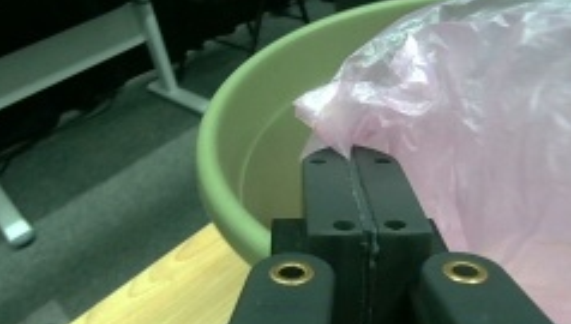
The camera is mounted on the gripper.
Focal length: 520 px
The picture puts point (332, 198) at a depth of 98 millimeters.
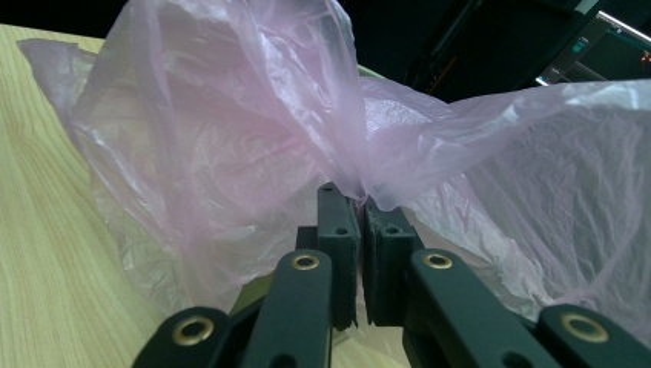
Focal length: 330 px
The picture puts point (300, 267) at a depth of 68 millimeters.
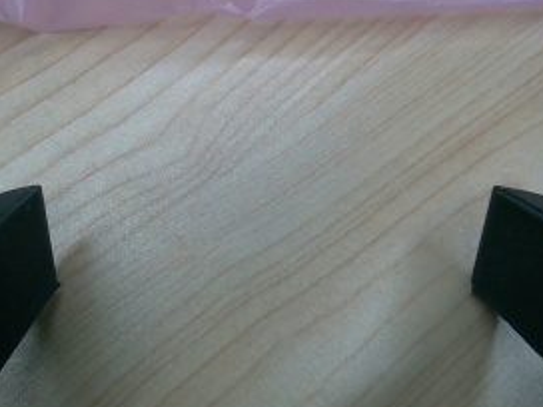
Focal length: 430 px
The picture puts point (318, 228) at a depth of 104 millimeters.
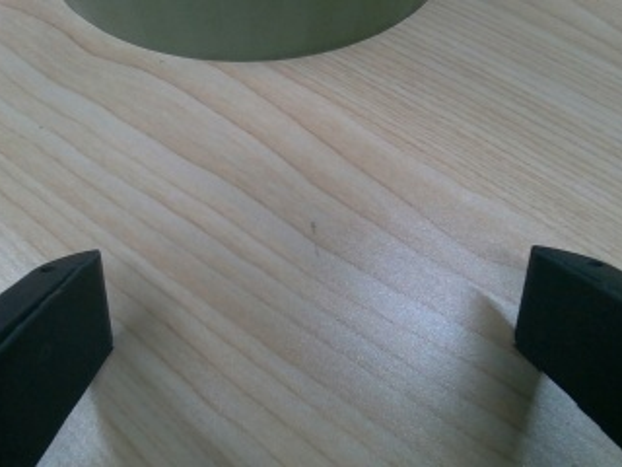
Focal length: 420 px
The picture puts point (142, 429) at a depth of 85 millimeters.
